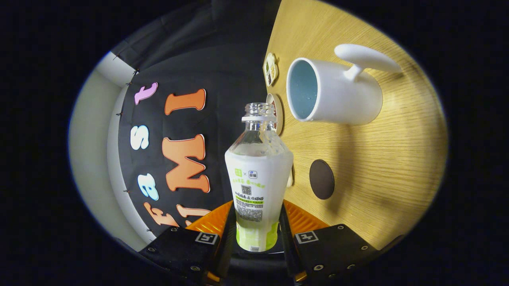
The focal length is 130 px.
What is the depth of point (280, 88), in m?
0.499
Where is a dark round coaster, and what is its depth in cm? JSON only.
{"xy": [322, 179], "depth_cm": 25.7}
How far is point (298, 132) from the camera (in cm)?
37.7
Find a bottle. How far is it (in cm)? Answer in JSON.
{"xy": [258, 178], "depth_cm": 9.3}
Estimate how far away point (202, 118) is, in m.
0.677
